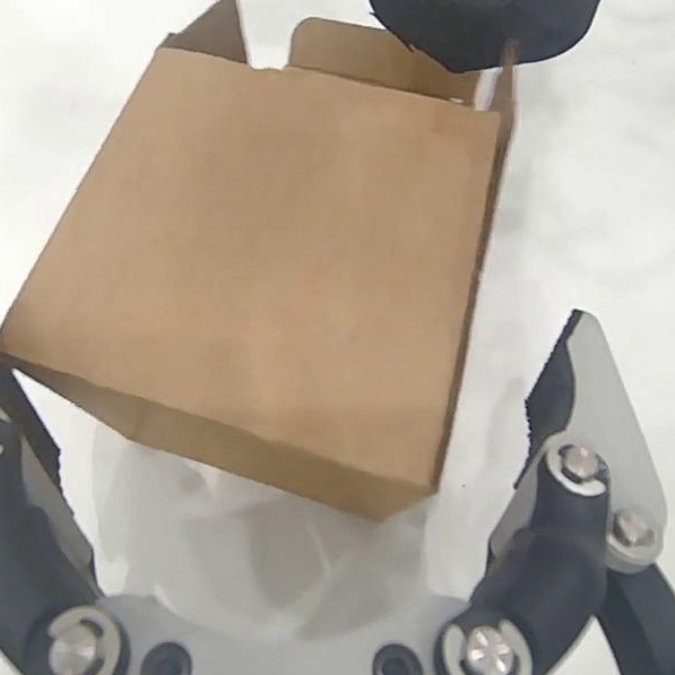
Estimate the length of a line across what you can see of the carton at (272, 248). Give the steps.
True span ~ 7.8 cm
Endpoints: (71, 199), (474, 299)
Span in the image = sqrt((474 - 71)**2 + (299 - 199)**2) = 415 px
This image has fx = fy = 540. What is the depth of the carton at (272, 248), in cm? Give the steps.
Depth = focal length * true span / span in the image = 540 * 7.8 / 415 = 10.1 cm
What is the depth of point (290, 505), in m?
0.157
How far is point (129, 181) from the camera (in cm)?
10.5
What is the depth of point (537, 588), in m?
0.066
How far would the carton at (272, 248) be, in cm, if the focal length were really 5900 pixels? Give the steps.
Depth = focal length * true span / span in the image = 5900 * 7.8 / 415 = 110.9 cm
